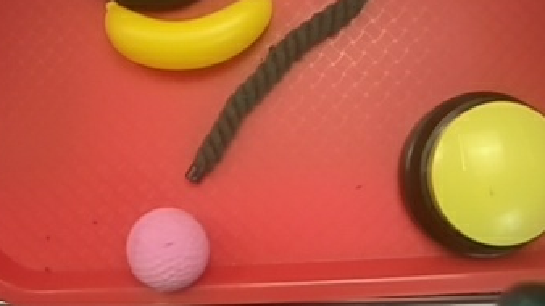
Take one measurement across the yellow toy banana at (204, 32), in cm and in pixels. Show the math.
Real size ≈ 8.6 cm
Edges: (110, 38), (265, 29)
Apparent size = √((265 - 110)² + (38 - 29)²) = 155 px
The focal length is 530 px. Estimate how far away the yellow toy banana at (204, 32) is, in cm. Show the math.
Distance from the camera = focal length · real size / apparent size = 530 · 8.6 / 155 = 29.4 cm
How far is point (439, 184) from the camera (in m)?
0.27
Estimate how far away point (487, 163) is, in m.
0.26
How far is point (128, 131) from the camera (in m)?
0.30
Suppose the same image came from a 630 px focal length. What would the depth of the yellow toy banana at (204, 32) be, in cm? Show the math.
Distance from the camera = focal length · real size / apparent size = 630 · 8.6 / 155 = 35.0 cm
